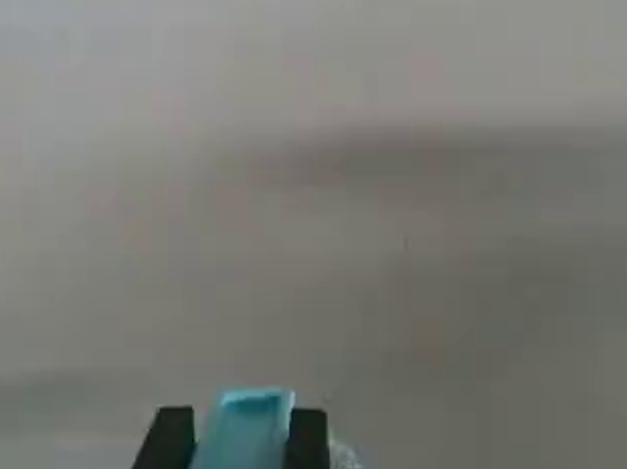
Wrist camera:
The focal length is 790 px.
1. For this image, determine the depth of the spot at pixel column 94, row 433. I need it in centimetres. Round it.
about 37 centimetres
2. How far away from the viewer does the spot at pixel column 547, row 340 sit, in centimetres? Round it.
about 37 centimetres
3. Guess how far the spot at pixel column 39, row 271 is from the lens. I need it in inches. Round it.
about 13 inches
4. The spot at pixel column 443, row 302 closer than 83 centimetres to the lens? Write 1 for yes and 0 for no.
1
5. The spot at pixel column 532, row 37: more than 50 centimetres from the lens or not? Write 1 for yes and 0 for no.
0
